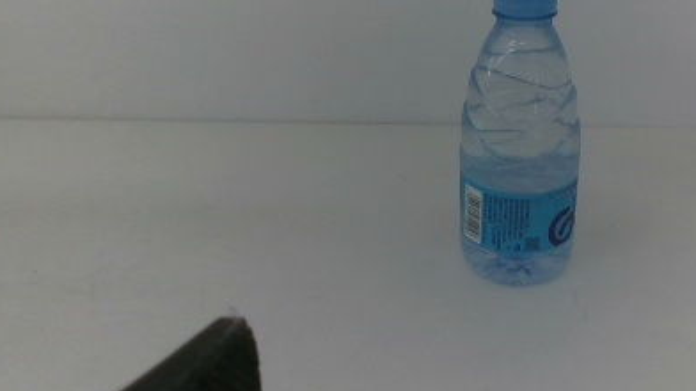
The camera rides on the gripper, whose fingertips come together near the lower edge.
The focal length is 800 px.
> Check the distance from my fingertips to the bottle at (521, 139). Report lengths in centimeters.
29.5 centimeters
